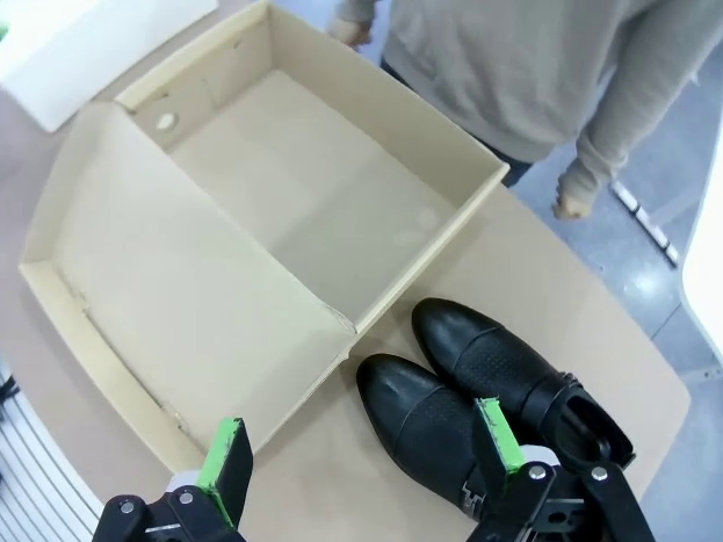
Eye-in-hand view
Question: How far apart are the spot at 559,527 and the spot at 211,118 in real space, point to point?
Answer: around 53.7 cm

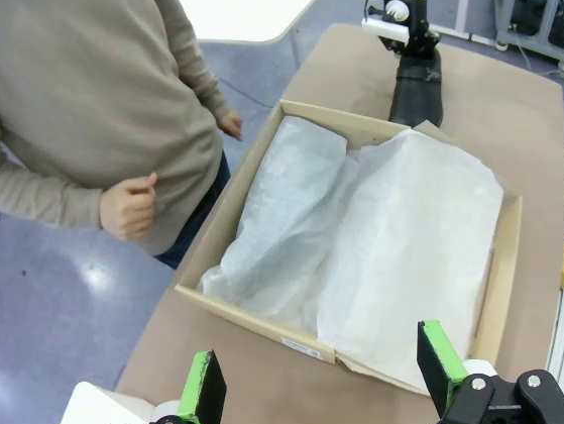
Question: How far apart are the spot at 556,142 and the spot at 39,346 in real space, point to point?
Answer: around 228.7 cm

